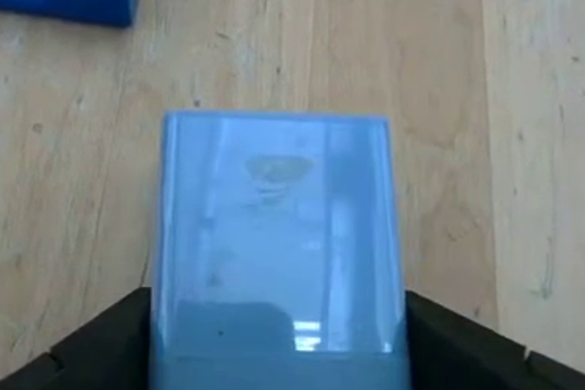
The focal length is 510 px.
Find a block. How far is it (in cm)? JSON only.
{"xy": [279, 257], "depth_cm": 8.7}
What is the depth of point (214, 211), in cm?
8.8
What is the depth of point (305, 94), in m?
0.124
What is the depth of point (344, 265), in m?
0.087
